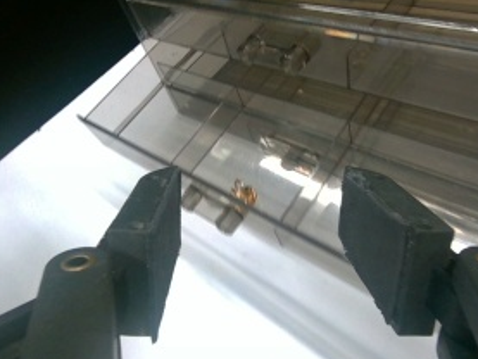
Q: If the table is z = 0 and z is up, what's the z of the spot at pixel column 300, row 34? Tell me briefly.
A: Its height is 9.6 cm.
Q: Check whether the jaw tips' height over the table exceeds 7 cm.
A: Yep
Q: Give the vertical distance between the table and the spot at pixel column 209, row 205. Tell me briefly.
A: Its height is 4.7 cm.
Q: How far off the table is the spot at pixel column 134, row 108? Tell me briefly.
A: Its height is 3.8 cm.
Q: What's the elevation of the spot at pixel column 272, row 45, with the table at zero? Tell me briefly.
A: It's 8.8 cm up.
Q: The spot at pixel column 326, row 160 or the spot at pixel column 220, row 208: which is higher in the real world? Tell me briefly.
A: The spot at pixel column 220, row 208 is higher.
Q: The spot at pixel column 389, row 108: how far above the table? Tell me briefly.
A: Its height is 5.4 cm.
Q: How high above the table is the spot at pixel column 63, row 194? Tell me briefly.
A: Its height is 0.0 cm.
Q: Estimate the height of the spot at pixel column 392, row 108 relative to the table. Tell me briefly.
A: It's 5.5 cm up.
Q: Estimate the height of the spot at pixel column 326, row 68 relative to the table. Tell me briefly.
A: Its height is 8.0 cm.
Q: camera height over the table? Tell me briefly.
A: It's 19.0 cm up.
